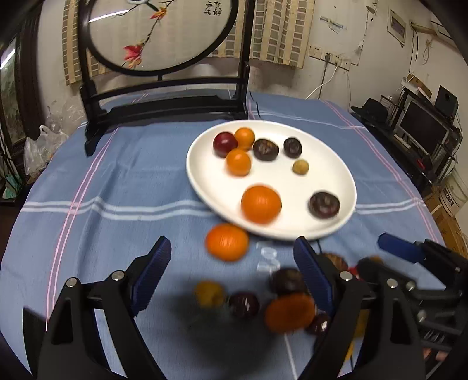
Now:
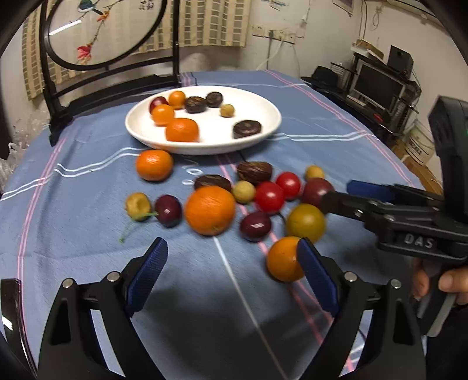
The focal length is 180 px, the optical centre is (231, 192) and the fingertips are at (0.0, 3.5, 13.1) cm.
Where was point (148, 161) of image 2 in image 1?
[221, 244]
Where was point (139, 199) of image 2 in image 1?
[214, 294]
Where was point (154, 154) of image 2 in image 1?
[229, 235]
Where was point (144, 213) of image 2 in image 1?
[218, 308]
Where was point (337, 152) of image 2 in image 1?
[393, 228]
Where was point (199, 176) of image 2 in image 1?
[276, 267]
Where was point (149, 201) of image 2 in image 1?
[224, 295]
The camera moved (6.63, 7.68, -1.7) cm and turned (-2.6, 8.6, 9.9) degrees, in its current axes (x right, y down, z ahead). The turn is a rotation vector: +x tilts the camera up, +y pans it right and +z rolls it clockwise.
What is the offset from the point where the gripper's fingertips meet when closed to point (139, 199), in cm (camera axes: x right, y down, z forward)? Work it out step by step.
Match in image 1: (214, 294)
Lens distortion: too large to triangulate
Depth: about 15.3 cm
Right of the camera: about -8.6 cm
Down from the camera: about 0.7 cm
From the fingertips = (right, down, depth) - fingertips = (-8.6, 0.7, 15.3) - (0.0, 3.5, 13.1) = (-8.6, -2.8, 2.2) cm
Between the fingers? no
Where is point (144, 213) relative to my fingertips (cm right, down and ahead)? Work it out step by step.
Match in image 1: (218, 308)
Lens distortion: too large to triangulate
Depth: about 15.4 cm
Right of the camera: about -8.1 cm
Down from the camera: about 2.0 cm
From the fingertips = (right, down, depth) - fingertips = (-8.1, 2.0, 15.4) - (0.0, 3.5, 13.1) = (-8.1, -1.5, 2.3) cm
Between the fingers? no
